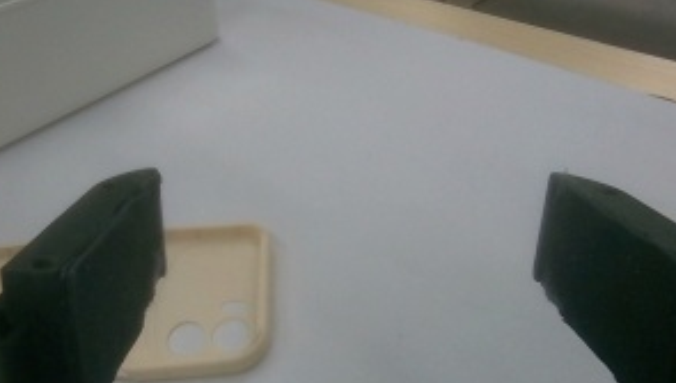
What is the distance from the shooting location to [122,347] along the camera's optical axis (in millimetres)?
78

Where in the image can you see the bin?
[14,60]

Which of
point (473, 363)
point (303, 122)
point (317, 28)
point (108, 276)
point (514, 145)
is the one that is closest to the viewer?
point (108, 276)

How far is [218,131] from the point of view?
34.3cm

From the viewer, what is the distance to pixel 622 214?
0.08m

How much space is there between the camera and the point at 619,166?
0.984 feet

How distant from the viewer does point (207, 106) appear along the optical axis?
14.46 inches

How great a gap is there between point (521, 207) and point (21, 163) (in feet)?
1.06

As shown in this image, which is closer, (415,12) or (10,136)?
(10,136)

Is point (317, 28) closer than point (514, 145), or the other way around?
point (514, 145)

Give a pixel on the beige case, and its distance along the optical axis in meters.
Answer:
(202,306), 0.241 meters

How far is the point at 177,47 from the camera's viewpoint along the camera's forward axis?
405mm

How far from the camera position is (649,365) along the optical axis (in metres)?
0.08

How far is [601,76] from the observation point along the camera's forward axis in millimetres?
406

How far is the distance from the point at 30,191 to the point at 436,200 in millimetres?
254

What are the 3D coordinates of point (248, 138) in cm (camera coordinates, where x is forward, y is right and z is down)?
(33.6, -6.1, -3.6)

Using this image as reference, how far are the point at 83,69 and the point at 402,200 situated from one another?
253 mm

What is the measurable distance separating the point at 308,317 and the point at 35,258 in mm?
182

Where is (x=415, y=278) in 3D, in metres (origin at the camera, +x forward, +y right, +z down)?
(0.250, 0.038, 0.042)
